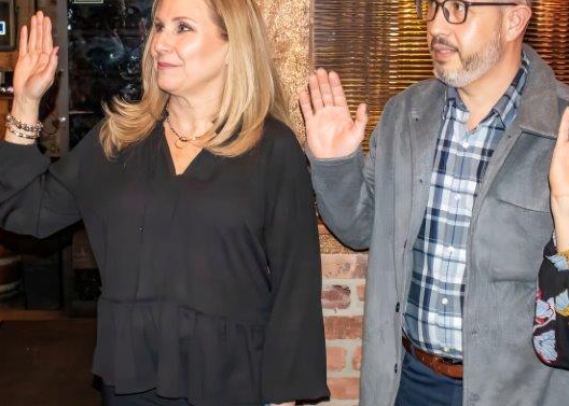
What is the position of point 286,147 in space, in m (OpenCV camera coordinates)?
(0.00, -0.12, 2.14)

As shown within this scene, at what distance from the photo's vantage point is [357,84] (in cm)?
250

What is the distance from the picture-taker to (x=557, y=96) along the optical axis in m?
2.12

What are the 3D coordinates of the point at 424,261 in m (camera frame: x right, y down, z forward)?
(0.31, 0.13, 2.18)

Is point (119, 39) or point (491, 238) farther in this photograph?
point (119, 39)

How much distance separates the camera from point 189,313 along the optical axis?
206cm

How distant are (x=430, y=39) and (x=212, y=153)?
52cm

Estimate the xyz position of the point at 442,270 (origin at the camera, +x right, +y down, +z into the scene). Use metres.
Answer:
(0.34, 0.15, 2.14)

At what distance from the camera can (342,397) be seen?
258cm

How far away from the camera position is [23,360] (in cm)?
535

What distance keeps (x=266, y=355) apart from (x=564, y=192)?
71cm

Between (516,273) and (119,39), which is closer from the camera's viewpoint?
(516,273)

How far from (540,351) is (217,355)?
652 millimetres

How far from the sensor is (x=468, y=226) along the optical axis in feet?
6.95

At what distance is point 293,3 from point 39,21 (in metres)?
0.65

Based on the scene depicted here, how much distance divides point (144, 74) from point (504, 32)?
81cm

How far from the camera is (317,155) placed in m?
2.19

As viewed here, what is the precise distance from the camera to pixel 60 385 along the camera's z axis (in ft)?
16.3

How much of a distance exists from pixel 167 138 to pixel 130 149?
0.08 meters

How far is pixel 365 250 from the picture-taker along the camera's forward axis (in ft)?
8.15
